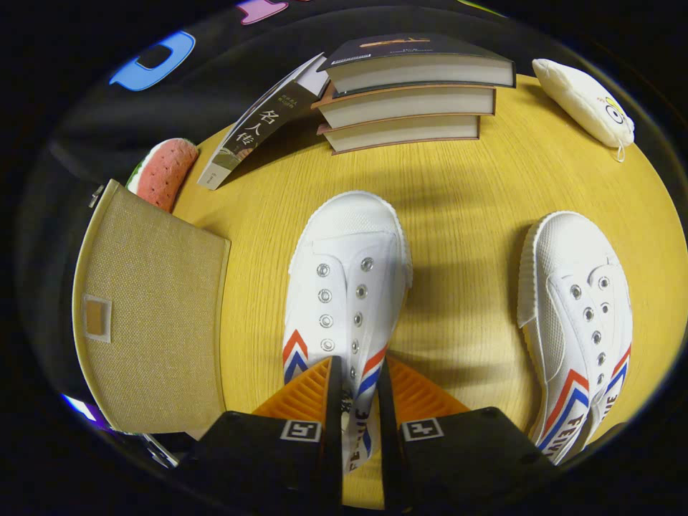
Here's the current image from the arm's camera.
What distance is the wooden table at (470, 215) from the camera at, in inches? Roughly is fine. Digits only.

7

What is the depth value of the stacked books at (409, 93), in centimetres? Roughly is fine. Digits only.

15

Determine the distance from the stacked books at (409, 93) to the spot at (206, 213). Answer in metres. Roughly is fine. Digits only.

0.35

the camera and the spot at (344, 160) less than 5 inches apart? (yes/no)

No.

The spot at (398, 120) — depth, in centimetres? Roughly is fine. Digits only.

19

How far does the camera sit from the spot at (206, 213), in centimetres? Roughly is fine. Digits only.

34

